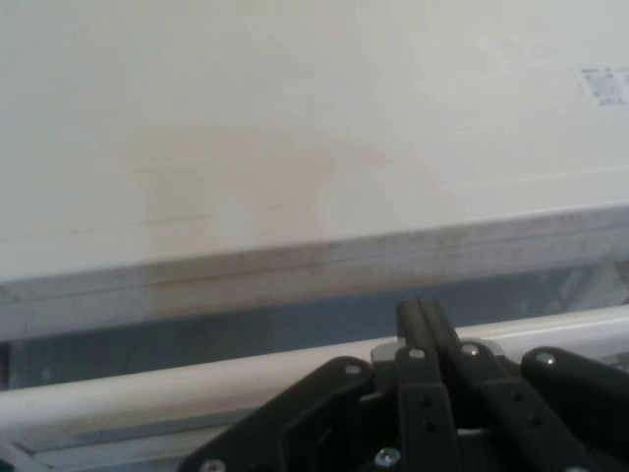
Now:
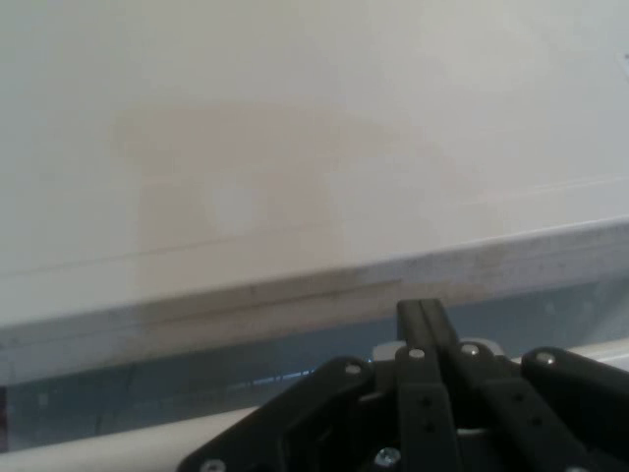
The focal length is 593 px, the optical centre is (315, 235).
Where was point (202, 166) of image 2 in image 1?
[202, 151]
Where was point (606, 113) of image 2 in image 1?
[561, 119]
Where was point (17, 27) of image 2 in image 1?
[42, 25]
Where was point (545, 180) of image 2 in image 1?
[502, 174]
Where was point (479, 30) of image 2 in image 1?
[453, 44]
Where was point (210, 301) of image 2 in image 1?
[203, 266]
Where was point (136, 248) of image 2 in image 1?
[140, 218]
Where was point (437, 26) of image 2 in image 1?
[417, 39]
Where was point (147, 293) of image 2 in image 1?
[148, 256]
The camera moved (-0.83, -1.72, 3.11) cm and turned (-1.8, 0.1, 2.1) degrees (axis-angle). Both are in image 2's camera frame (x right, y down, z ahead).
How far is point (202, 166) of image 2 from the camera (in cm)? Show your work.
Match in image 1: (202, 151)
Lens distortion: small
With the camera's turn undone = (202, 151) rotated by (1.8, -0.1, -2.1) degrees = (197, 136)
Parallax in y = 136 - 166 = -30 px
Pixels from centre = 136 - 235 = -99 px
Depth = (focal length · move down - pixels from centre · move ahead) / parallax = (593 · (-1.72) - (-99) · 3.11) / (-30) = (-1019.96 - (-307.89)) / (-30) = -712.07 / (-30) = 23.7 cm
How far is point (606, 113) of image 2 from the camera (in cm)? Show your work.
Match in image 1: (561, 119)
Lens distortion: small
With the camera's turn undone = (561, 119) rotated by (1.8, -0.1, -2.1) degrees = (557, 91)
Parallax in x = 557 - 606 = -49 px
Pixels from centre = 557 - 315 = 242 px
Depth = (focal length · move right - pixels from centre · move ahead) / parallax = (593 · (-0.83) - 242 · 3.11) / (-49) = (-492.19 - 752.62) / (-49) = -1244.81 / (-49) = 25.4 cm
